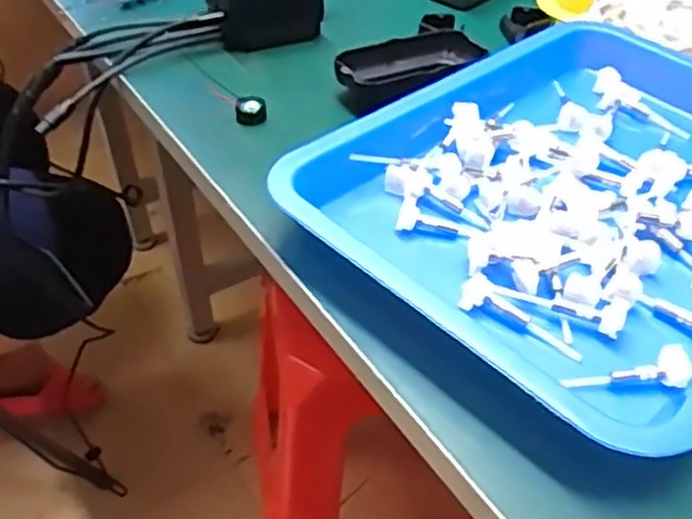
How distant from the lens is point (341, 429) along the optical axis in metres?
0.719

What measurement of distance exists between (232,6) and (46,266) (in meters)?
0.403

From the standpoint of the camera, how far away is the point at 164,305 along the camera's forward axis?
1399 mm

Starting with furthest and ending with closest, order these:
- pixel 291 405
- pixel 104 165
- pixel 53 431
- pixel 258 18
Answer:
1. pixel 104 165
2. pixel 53 431
3. pixel 291 405
4. pixel 258 18

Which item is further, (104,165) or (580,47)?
(104,165)

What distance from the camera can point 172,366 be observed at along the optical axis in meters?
1.312

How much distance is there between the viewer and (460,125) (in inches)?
18.49

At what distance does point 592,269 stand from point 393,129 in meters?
0.162

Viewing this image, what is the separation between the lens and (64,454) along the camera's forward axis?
1091mm

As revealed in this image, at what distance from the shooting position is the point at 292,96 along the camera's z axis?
532 mm

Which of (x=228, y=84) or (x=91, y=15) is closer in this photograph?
(x=228, y=84)

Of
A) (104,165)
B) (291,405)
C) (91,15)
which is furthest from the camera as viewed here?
(104,165)

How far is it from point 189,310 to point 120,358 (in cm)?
15.3

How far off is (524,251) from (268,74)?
10.47 inches

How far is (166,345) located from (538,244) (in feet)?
3.479

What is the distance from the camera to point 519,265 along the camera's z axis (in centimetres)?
37.9

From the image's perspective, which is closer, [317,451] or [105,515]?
[317,451]

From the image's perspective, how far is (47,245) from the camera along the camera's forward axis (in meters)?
0.829

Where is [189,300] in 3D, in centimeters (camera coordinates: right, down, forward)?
(-28.7, 7.6, 131.1)

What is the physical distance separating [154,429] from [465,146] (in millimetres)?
950

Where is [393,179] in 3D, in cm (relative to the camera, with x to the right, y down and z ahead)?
(2.9, -4.8, 43.9)

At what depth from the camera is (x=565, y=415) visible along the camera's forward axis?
0.948ft

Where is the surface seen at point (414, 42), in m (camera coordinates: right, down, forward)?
(0.052, -0.164, 0.559)
